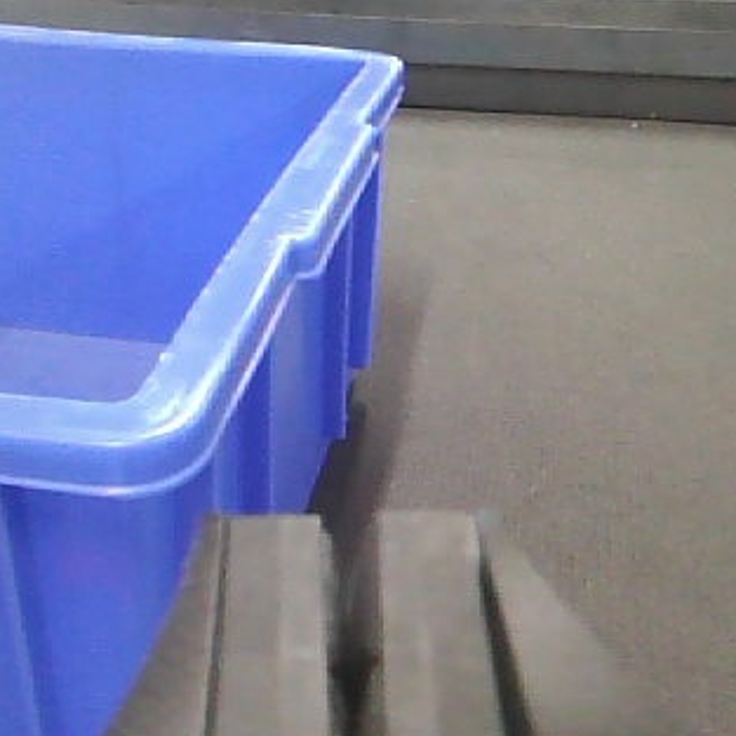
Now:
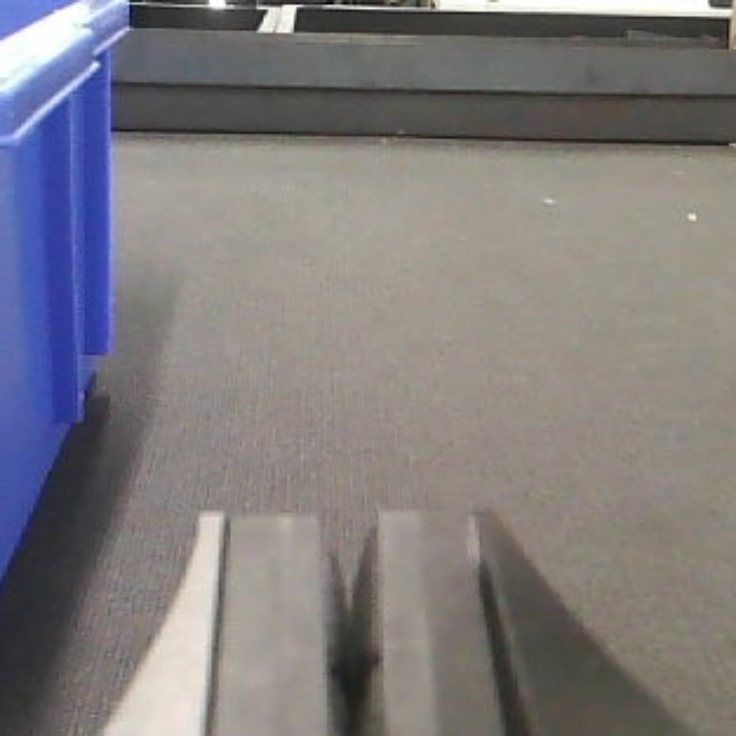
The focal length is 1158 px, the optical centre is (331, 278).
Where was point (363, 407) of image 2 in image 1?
[592, 438]
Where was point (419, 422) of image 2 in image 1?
[644, 459]
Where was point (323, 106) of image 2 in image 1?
[575, 89]
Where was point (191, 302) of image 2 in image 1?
[440, 308]
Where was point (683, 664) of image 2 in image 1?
out of view
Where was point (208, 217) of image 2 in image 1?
[458, 212]
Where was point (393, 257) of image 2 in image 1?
[633, 268]
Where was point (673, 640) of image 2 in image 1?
out of view
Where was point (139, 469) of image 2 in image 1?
[391, 484]
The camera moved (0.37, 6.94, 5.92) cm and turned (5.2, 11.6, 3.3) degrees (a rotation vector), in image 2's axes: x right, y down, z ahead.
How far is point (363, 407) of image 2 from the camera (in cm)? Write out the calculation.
Match in image 1: (592, 438)
Lens distortion: small
Without the rotation = (592, 438) rotated by (-5.2, -11.6, -3.3) degrees = (367, 533)
Disparity in y = 533 - 407 = 126 px
Pixels from centre = 533 - 278 = 255 px
Depth = (focal length × move down - pixels from centre × move ahead) / disparity = (1158 × 6.94 - 255 × 5.92) / 126 = (8036.52 - 1509.6) / 126 = 6526.92 / 126 = 51.8 cm
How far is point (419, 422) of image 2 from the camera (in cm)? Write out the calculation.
Match in image 1: (644, 459)
Lens distortion: small
Without the rotation = (644, 459) rotated by (-5.2, -11.6, -3.3) degrees = (418, 549)
Disparity in y = 549 - 422 = 127 px
Pixels from centre = 549 - 278 = 271 px
Depth = (focal length × move down - pixels from centre × move ahead) / disparity = (1158 × 6.94 - 271 × 5.92) / 127 = (8036.52 - 1604.32) / 127 = 6432.2 / 127 = 50.6 cm
